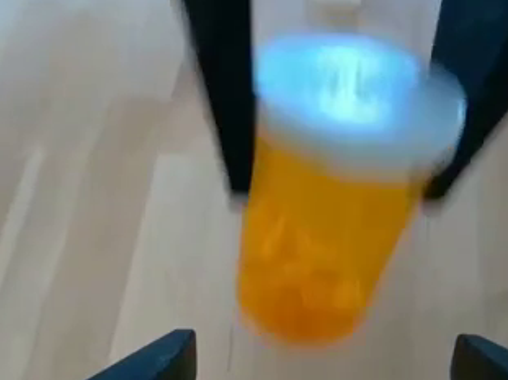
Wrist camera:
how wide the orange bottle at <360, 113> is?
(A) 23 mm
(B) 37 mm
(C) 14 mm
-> (B) 37 mm
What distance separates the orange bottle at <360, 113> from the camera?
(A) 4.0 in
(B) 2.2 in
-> (A) 4.0 in
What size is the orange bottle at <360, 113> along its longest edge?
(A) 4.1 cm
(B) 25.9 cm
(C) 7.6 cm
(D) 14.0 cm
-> (C) 7.6 cm
